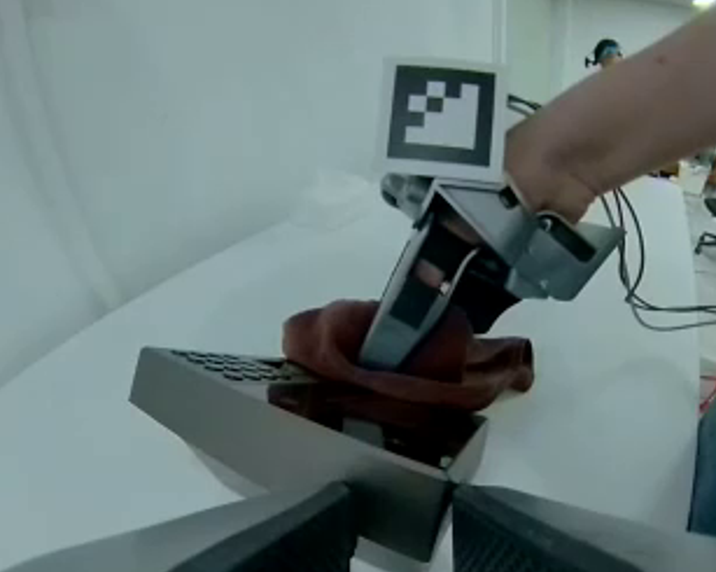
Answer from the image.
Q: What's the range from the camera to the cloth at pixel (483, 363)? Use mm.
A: 231 mm
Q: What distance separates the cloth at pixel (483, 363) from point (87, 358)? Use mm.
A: 419 mm
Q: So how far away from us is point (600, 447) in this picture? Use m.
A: 0.193 m
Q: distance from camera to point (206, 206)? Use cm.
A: 54.7 cm
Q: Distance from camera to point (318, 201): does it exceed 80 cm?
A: No
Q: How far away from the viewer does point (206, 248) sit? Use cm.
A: 56.3 cm
